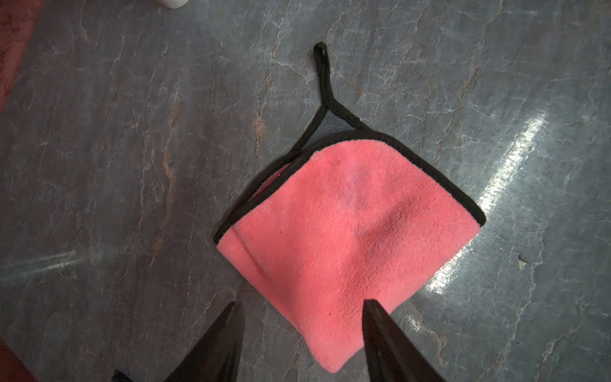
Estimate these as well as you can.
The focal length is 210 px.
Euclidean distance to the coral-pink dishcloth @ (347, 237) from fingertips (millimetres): 95
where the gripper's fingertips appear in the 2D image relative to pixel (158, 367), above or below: above
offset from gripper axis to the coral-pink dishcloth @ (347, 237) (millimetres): right 37, down 28
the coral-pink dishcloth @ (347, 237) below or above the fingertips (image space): above
